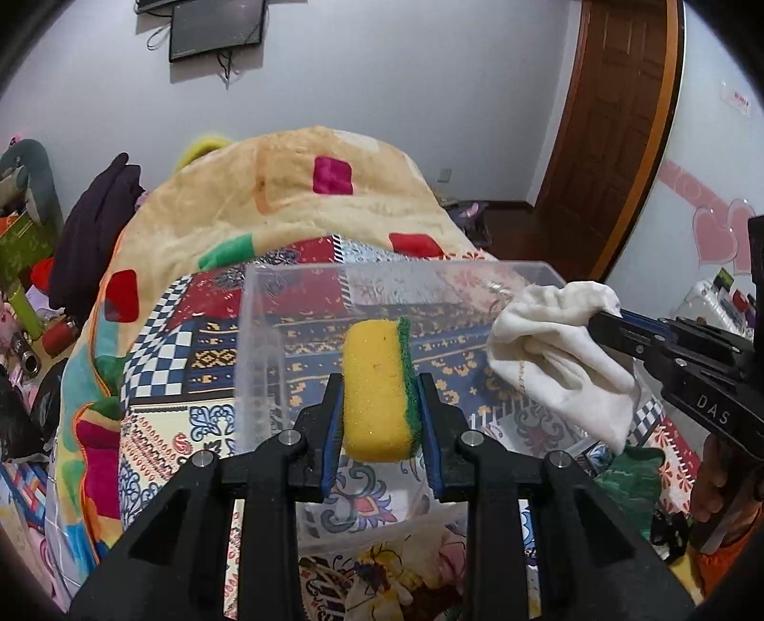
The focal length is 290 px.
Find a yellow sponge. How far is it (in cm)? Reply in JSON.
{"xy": [383, 425], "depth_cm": 9.6}
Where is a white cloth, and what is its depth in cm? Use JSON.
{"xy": [542, 347], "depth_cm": 16.0}
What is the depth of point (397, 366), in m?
0.11
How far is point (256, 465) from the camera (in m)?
0.07
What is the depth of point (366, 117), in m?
1.21
